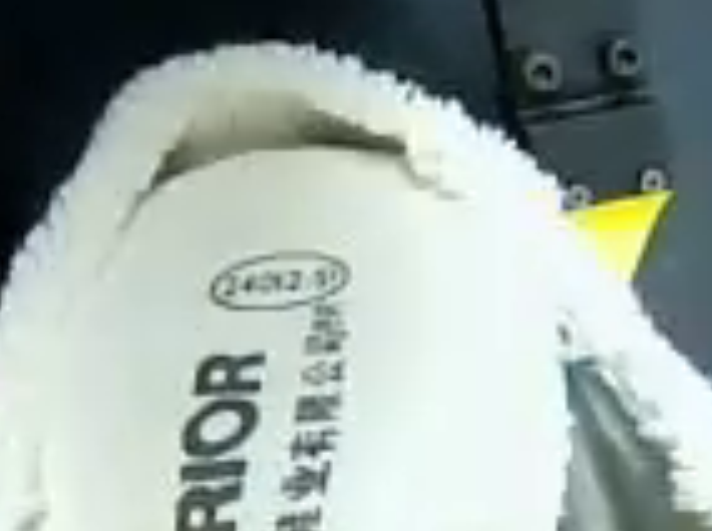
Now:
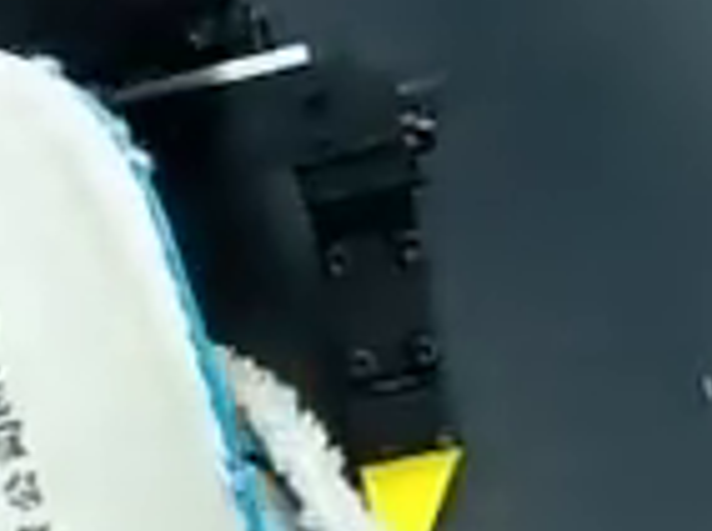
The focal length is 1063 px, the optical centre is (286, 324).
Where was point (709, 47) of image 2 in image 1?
out of view
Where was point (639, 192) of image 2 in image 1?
out of view
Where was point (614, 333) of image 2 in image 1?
out of view
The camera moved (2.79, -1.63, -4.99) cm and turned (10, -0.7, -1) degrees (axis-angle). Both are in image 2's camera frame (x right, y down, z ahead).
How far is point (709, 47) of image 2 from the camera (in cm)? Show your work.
Same point in image 1: out of view, so can't triangulate
Depth ≈ 28.5 cm
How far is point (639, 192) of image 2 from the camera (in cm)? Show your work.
Same point in image 1: out of view, so can't triangulate
Depth ≈ 26.4 cm
